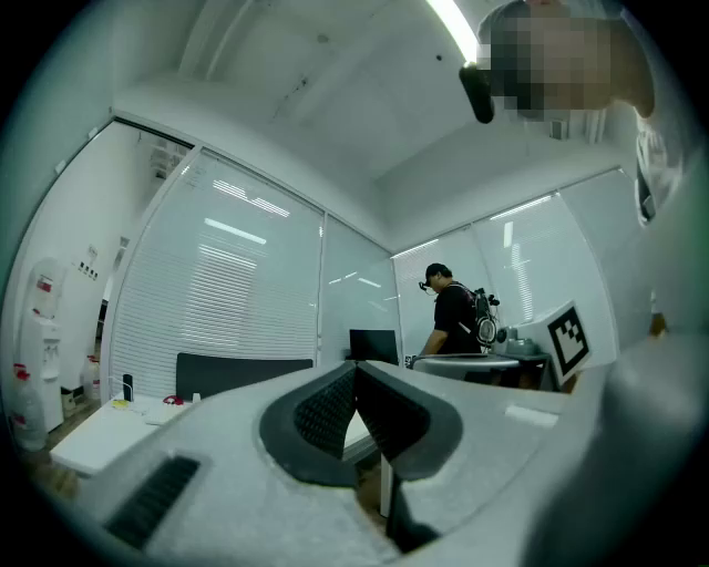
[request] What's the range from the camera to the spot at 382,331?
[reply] roughly 157 centimeters
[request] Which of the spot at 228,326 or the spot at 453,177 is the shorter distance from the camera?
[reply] the spot at 228,326
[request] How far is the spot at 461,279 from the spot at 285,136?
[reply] roughly 268 centimeters
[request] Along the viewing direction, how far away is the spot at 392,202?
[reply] roughly 274 centimeters
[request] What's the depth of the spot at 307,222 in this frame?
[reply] roughly 149 centimeters
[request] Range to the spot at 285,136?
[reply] roughly 150 centimeters
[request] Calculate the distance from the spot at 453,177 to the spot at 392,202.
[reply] roughly 108 centimeters
